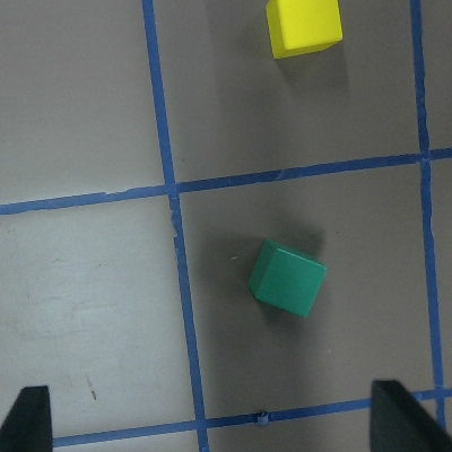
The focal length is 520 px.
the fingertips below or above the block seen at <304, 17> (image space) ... Below.
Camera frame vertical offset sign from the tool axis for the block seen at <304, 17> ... Up.
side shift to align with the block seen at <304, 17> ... Right by 99mm.
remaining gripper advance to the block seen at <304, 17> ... 294mm.
